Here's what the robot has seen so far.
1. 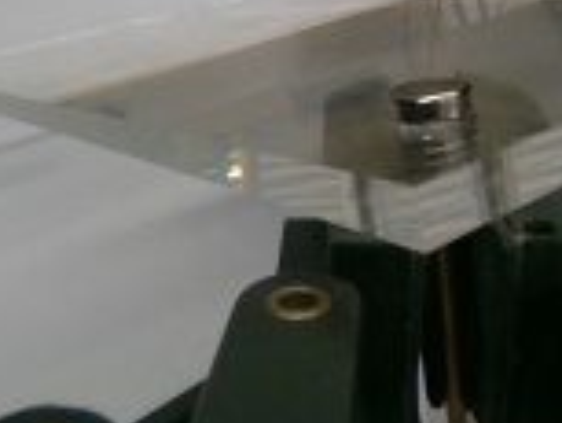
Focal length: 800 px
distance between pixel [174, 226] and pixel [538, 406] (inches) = 7.7
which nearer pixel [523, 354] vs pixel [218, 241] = pixel [523, 354]
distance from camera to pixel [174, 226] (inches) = 10.5
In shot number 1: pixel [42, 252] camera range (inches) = 10.1
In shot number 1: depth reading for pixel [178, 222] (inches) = 10.6
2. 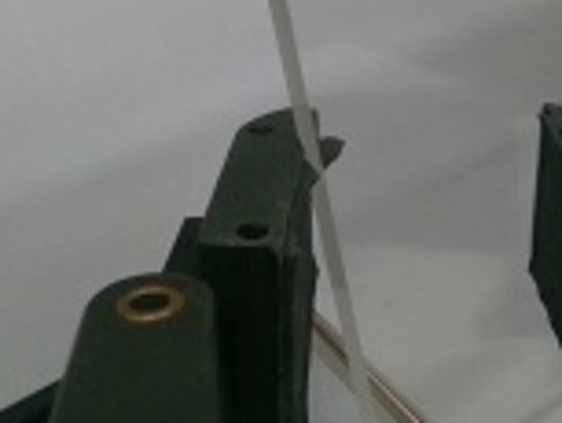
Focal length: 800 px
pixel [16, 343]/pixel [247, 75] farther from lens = pixel [247, 75]
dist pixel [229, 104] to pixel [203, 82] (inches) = 0.4
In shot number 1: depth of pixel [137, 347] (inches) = 9.2
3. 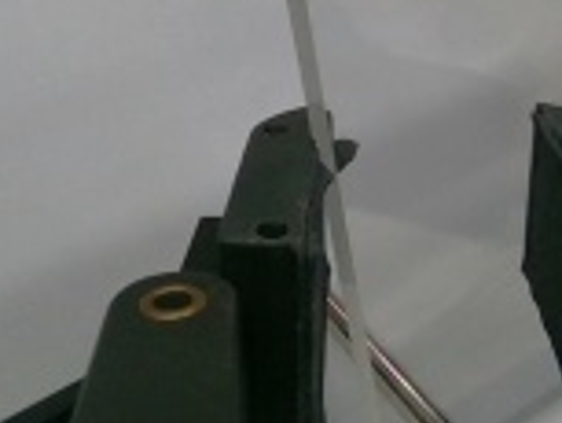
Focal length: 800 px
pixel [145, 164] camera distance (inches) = 7.3
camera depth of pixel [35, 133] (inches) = 7.4
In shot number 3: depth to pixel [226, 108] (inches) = 7.7
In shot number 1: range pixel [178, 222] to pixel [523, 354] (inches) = 7.8
